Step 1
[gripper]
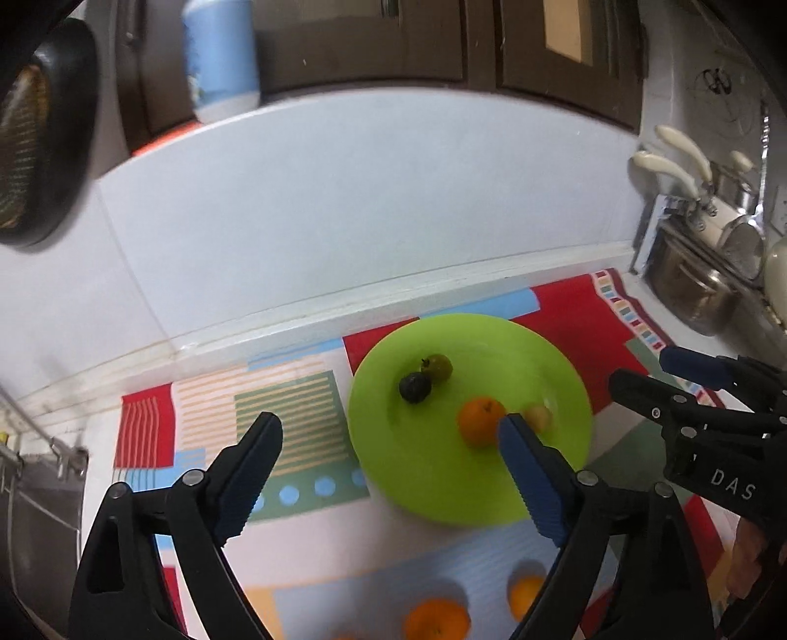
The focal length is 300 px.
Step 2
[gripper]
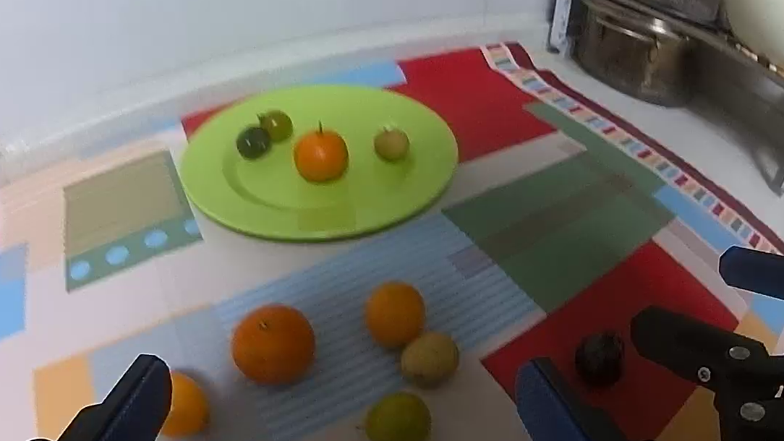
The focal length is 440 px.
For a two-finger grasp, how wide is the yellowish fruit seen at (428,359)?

about 2.9 cm

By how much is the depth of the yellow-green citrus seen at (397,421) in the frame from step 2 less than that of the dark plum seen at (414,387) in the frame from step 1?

7.2 cm

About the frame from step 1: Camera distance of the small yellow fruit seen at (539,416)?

about 22.0 cm

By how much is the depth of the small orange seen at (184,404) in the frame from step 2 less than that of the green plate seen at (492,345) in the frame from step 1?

11.5 cm

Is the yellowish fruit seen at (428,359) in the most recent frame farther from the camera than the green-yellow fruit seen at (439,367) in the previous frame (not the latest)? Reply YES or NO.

NO

